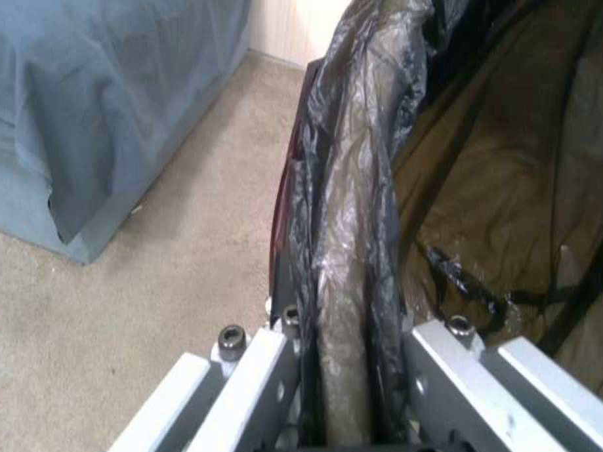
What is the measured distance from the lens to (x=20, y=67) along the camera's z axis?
0.290 metres

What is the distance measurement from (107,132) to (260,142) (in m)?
0.424

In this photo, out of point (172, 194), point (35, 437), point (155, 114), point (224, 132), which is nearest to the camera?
point (35, 437)

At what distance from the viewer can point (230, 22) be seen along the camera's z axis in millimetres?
747

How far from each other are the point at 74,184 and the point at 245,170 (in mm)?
375

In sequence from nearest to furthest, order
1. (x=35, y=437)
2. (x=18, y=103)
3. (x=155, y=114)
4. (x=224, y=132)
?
(x=18, y=103)
(x=35, y=437)
(x=155, y=114)
(x=224, y=132)

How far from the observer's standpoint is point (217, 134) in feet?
2.479

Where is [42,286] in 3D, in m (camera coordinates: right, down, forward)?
(-0.384, 0.067, 0.465)

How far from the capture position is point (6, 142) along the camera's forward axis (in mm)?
319

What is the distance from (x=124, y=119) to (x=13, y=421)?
301 millimetres

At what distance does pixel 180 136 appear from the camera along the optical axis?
67.3 cm

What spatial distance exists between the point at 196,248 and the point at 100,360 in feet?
0.645

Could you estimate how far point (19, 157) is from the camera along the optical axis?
31.6cm

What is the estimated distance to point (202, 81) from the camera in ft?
2.082

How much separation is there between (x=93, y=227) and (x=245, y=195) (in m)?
0.273

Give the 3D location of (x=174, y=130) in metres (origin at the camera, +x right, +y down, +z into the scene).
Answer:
(-0.216, -0.122, 0.543)

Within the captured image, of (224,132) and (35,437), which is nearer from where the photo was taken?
(35,437)

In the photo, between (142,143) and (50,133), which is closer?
(50,133)

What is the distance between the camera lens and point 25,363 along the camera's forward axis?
40.5 centimetres

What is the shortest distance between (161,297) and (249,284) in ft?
0.462

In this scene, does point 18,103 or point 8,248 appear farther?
point 8,248

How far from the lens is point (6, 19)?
0.981 feet

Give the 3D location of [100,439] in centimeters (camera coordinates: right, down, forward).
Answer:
(-25.1, 19.9, 38.9)
